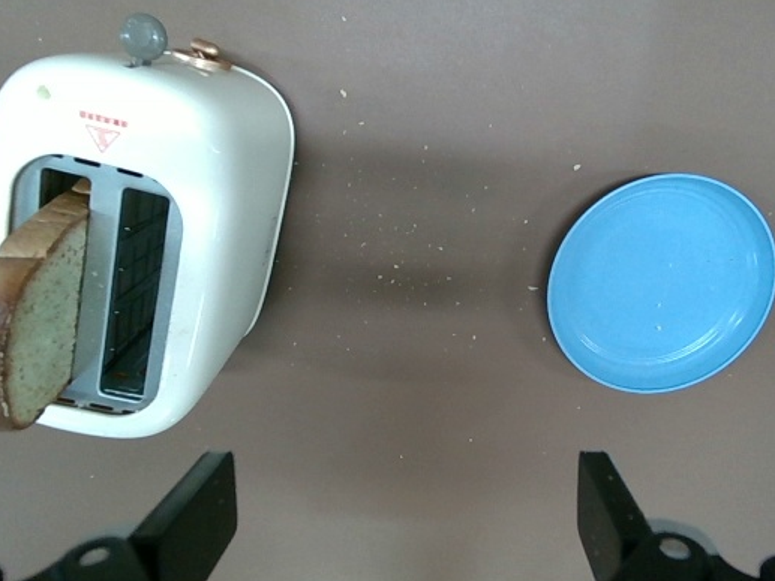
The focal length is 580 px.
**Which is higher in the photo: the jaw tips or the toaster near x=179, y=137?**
The toaster near x=179, y=137 is higher in the photo.

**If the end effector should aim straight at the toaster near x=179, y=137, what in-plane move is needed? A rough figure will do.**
Slide 13 cm left and 11 cm up.

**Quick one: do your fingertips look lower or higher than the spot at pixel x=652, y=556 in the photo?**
The fingertips are higher in the photo.

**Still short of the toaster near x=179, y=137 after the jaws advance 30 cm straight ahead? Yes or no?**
no

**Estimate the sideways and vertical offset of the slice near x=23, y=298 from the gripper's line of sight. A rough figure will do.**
Shift it 18 cm left and 3 cm up.

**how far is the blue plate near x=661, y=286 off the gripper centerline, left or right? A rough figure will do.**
Probably 20 cm right.

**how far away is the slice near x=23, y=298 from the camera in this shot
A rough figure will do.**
Roughly 26 cm.

